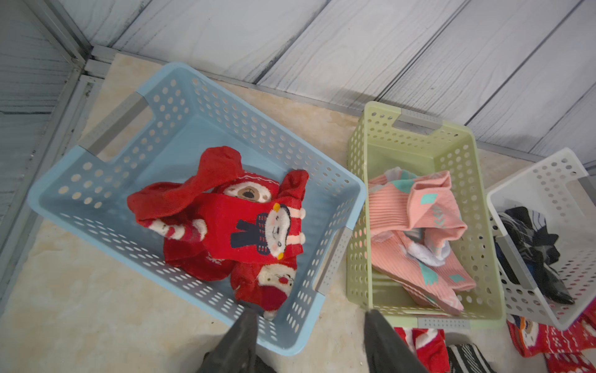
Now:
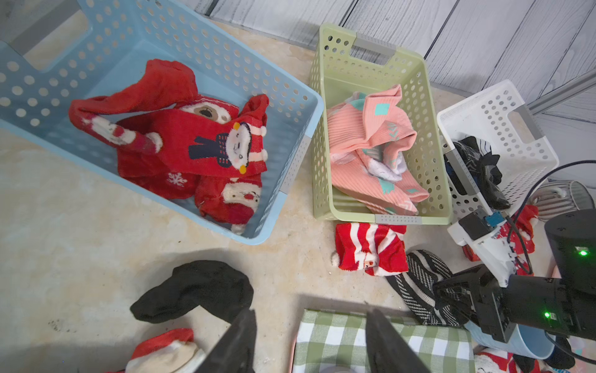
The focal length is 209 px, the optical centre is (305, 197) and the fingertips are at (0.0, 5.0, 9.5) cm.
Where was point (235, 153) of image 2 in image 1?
[274, 237]
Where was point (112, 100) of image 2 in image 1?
[168, 202]
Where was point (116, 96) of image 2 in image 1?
[172, 197]
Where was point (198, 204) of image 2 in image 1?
[234, 287]
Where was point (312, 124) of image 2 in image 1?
[353, 214]
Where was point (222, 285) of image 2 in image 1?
out of view
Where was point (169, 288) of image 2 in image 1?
out of view
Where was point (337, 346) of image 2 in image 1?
out of view
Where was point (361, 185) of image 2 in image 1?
[400, 269]
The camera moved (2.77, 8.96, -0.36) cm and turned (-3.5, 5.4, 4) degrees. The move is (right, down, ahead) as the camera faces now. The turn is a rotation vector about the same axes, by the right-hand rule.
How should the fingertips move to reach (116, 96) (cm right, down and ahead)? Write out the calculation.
Match in image 1: (172, 197)
Lens distortion: small
Corrected for the turn = (172, 197) rotated by (3.5, -5.4, -4) degrees = (142, 194)
Parallax in y = 194 - 96 = 98 px
Pixels from centre = 194 - 197 = -3 px
Depth = (focal length * move down - pixels from centre * move ahead) / parallax = (209 * 8.96 - (-3) * (-0.36)) / 98 = (1872.64 - 1.08) / 98 = 1871.56 / 98 = 19.1 cm
Right of the camera: about -17.3 cm
Down from the camera: about -8.6 cm
From the fingertips = (right, down, depth) - fingertips = (-17.3, -8.6, 19.1) - (0.0, 5.0, 9.5) = (-17.3, -13.6, 9.6) cm
Between the fingers? no
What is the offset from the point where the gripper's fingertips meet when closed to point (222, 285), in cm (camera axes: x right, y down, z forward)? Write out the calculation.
Match in image 1: out of view, so can't triangulate
Depth: about 24.6 cm
Right of the camera: about -9.8 cm
Down from the camera: about 9.7 cm
From the fingertips = (right, down, depth) - fingertips = (-9.8, 9.7, 24.6) - (0.0, 5.0, 9.5) = (-9.8, 4.7, 15.1) cm
Between the fingers? no
